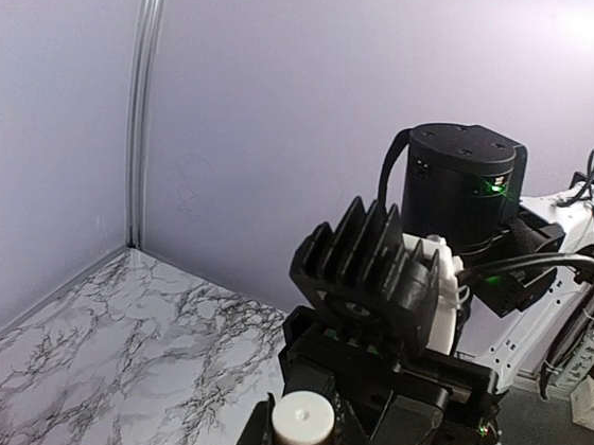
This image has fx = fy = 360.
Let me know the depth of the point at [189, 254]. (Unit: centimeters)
80.6 cm
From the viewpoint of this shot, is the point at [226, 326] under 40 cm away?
no
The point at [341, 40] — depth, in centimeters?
54.1 cm
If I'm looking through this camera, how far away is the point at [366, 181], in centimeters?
61.4 cm
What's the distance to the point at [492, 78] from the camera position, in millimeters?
483 mm
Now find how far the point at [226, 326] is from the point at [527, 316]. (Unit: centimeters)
50.3 cm
